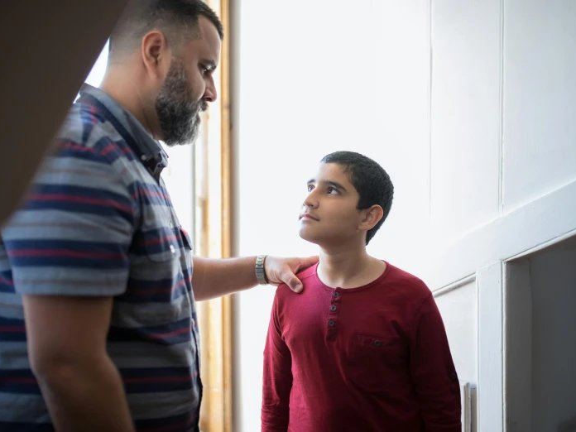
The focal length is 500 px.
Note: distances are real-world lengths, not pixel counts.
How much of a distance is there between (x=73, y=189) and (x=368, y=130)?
108 centimetres

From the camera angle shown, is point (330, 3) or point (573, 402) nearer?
point (573, 402)

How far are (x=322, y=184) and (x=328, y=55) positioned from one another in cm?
66

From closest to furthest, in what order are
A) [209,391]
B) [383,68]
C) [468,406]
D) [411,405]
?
[411,405] < [468,406] < [383,68] < [209,391]

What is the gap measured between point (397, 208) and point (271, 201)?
506 mm

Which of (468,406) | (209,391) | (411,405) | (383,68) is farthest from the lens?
(209,391)

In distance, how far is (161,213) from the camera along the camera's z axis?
0.73 metres

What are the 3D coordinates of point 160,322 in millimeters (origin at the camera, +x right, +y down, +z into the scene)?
(-185, 153, 713)

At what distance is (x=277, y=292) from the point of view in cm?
121

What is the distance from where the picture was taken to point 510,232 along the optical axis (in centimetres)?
119

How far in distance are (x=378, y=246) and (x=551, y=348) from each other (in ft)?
1.70

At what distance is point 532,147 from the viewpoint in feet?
3.82

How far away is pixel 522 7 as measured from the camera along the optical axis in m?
1.19

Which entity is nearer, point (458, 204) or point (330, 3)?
point (458, 204)

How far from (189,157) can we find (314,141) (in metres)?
0.52

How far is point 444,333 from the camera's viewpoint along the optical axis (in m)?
1.07

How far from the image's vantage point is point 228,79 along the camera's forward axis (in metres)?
1.87

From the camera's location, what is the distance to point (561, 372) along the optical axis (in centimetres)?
129

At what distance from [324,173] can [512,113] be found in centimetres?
48

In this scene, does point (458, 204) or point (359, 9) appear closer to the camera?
point (458, 204)

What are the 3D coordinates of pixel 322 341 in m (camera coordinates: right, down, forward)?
(0.08, 0.28, 1.09)

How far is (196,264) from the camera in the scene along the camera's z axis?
46.3 inches

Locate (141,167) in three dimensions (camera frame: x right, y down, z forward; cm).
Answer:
(-22, -7, 73)
